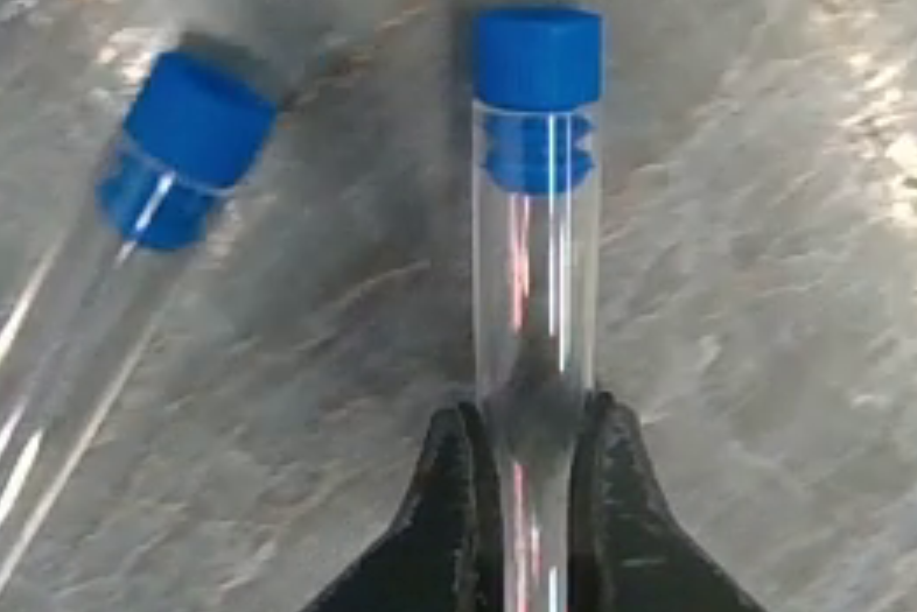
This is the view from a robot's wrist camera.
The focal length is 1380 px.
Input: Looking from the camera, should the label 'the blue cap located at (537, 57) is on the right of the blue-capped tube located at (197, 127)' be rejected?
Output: no
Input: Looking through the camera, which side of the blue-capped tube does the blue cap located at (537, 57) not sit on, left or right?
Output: left
